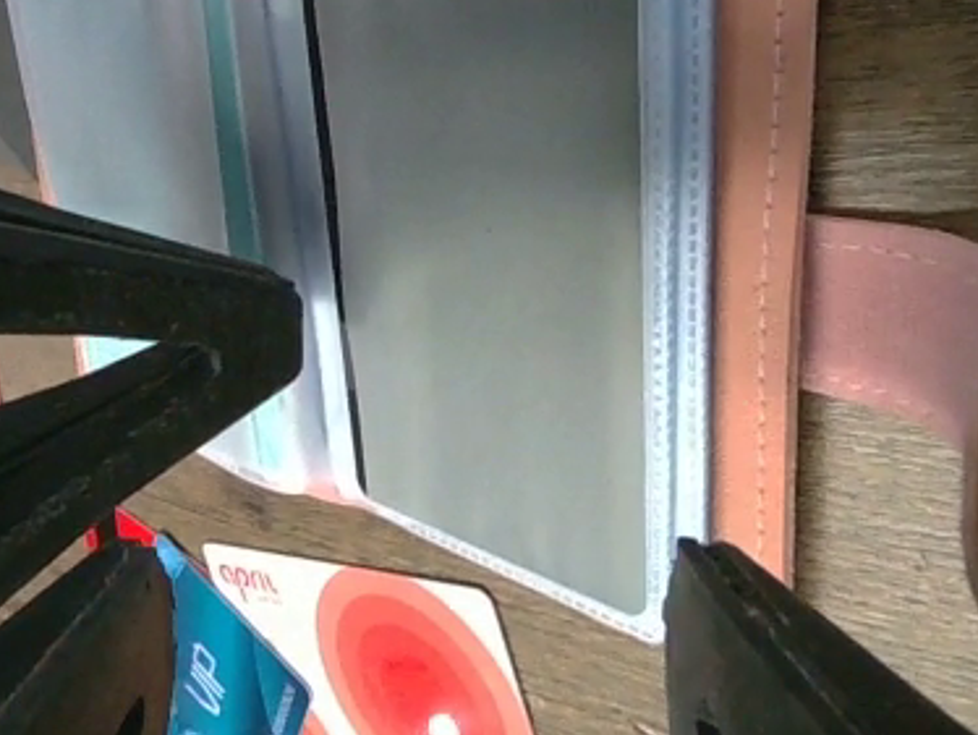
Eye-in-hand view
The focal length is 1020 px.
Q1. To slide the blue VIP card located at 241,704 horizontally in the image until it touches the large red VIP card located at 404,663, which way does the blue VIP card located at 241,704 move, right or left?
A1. right

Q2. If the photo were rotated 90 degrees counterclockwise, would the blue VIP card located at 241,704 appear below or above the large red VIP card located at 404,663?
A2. below

